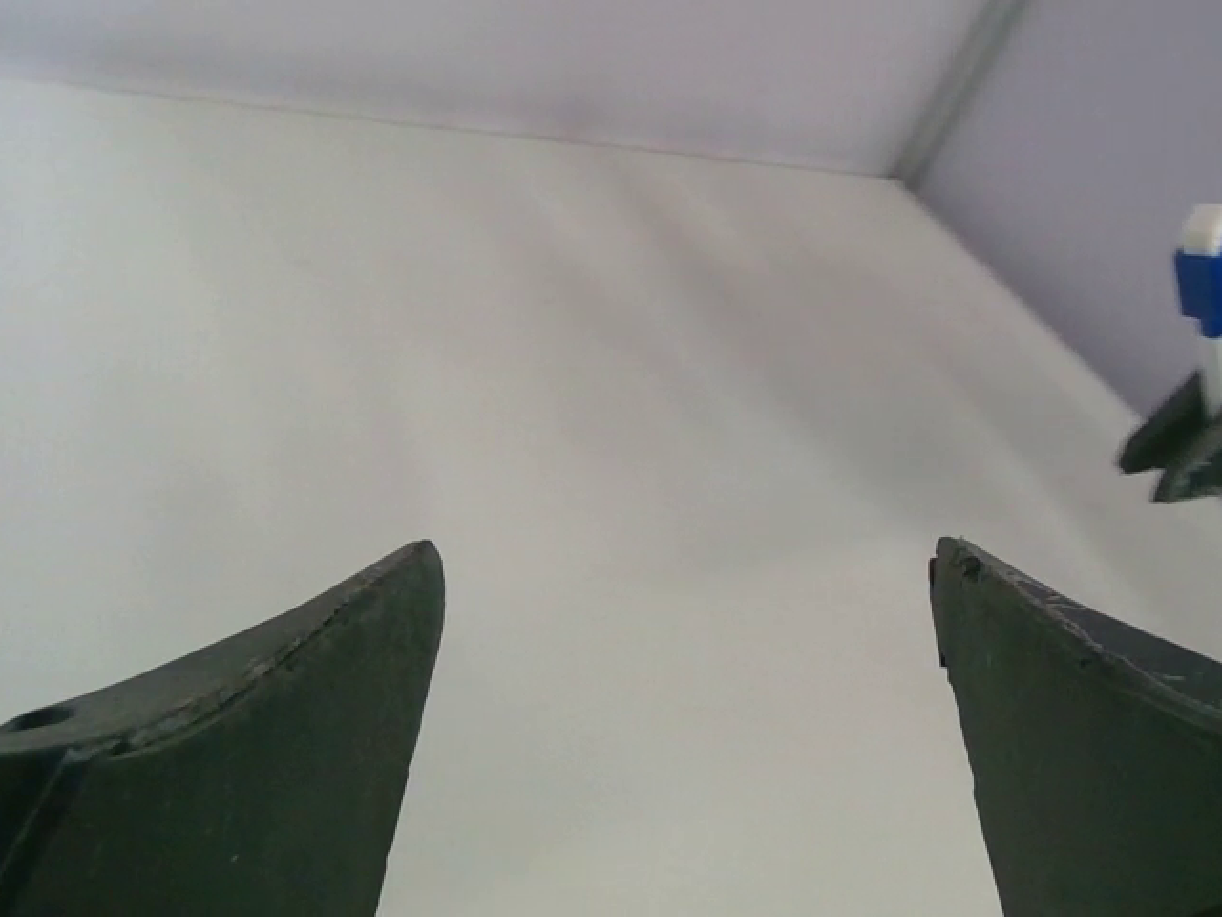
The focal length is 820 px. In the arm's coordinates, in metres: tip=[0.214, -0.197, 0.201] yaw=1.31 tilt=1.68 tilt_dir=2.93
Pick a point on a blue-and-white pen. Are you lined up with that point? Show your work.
Blue-and-white pen: pixel (1207, 253)
Going straight down, the gripper lands at: (485, 910)
Gap right in the picture ≈ 0.117 m
Gap up in the picture ≈ 0.089 m
Picture right, in the arm's axes = (cos(yaw), sin(yaw)) = (cos(1.31), sin(1.31)) = (0.258, 0.966)
Picture up, in the arm's axes = (-sin(yaw), cos(yaw)) = (-0.966, 0.258)
Move = gap right × picture right + gap up × picture up = 0.117 × (0.258, 0.966) + 0.089 × (-0.966, 0.258) = (-0.056, 0.136) m
Goal = tip + move = (0.214, -0.197) + (-0.056, 0.136) = (0.158, -0.061) m
Distance to move = √((-0.056)² + 0.136²) = 0.147 m
Lined up (within 0.02 m)? 0.147 ≥ 0.02, so no
